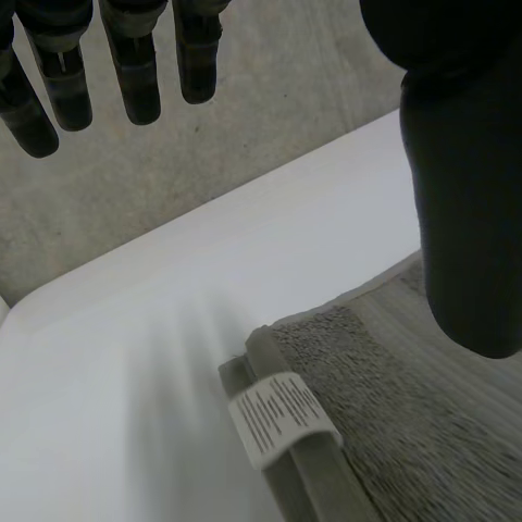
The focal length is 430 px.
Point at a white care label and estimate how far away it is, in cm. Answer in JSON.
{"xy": [277, 410], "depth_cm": 17.3}
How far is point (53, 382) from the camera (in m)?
0.362
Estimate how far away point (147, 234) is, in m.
0.615
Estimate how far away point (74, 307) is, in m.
0.491
